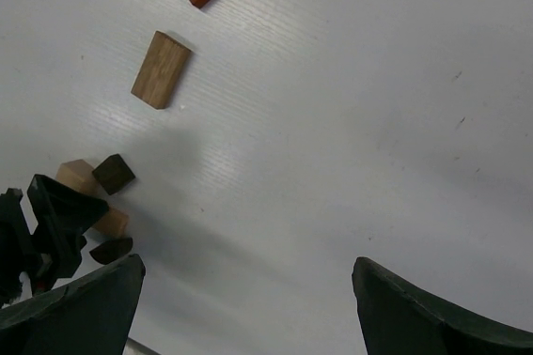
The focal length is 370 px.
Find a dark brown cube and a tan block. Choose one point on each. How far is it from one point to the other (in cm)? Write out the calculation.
Dark brown cube: pixel (113, 175), depth ≈ 36.7 cm
Tan block: pixel (75, 175), depth ≈ 36.0 cm
Gap across the image ≈ 3.4 cm
Depth gap = 36.7 - 36.0 = 0.7 cm
Total distance = √(gap across the image² + depth gap²) = √(3.4² + 0.7²) = 3.5 cm
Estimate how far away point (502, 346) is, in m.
0.061
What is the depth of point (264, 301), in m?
0.389
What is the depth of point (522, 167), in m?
0.298
